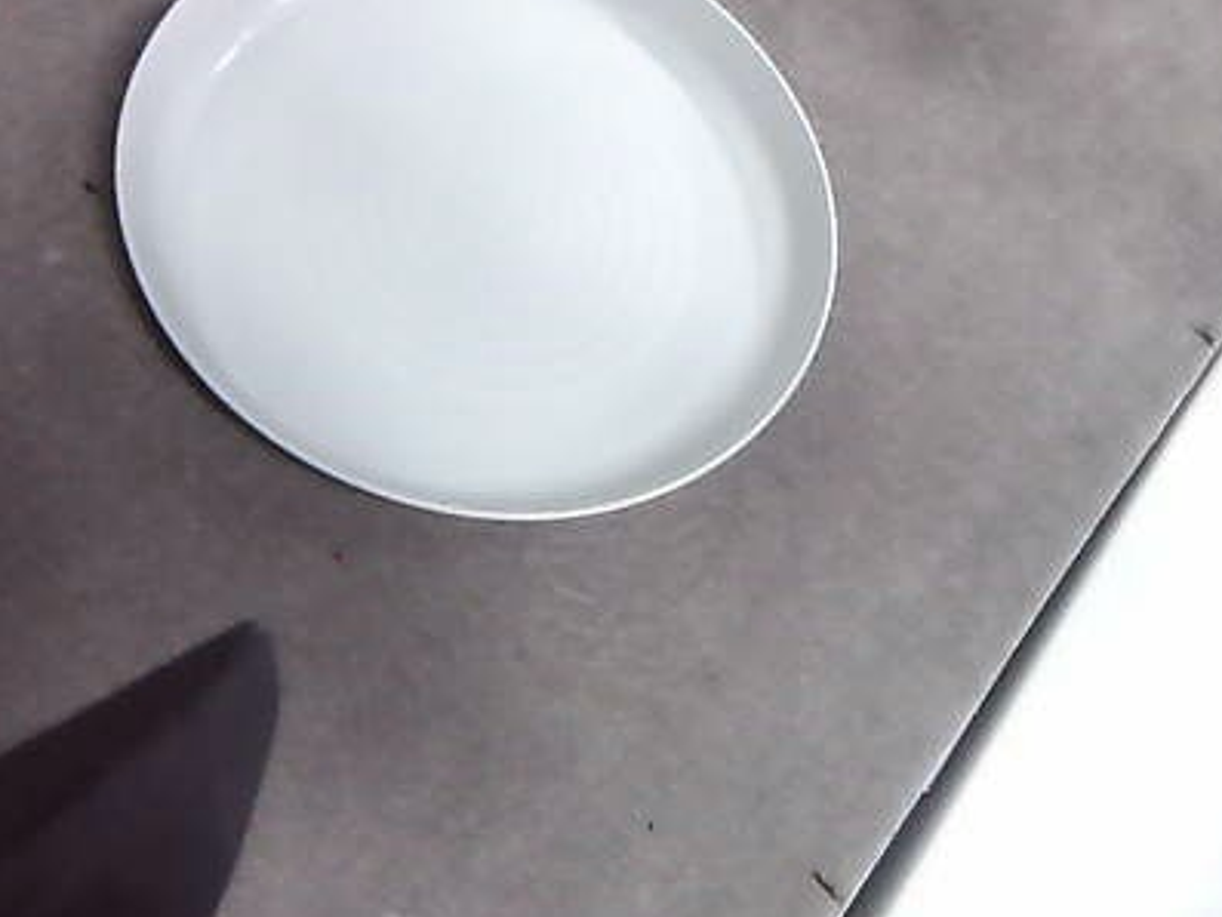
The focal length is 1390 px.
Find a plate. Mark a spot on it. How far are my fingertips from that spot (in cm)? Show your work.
Where the fingertips would meet: at (810, 654), depth ≈ 12.3 cm
Plate: at (478, 216), depth ≈ 37.8 cm
Forward = object depth - fingertip depth = 37.8 - 12.3 = 25.5 cm
Right of the fingertips ≈ -8.8 cm
Down from the fingertips ≈ -5.7 cm
Total distance = sqrt(forward^2 + right^2 + down^2) = sqrt(25.5^2 + (-8.8)^2 + (-5.7)^2) = 27.6 cm
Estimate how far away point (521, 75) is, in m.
0.401
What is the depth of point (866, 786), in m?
0.356
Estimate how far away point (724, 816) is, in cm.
34.0
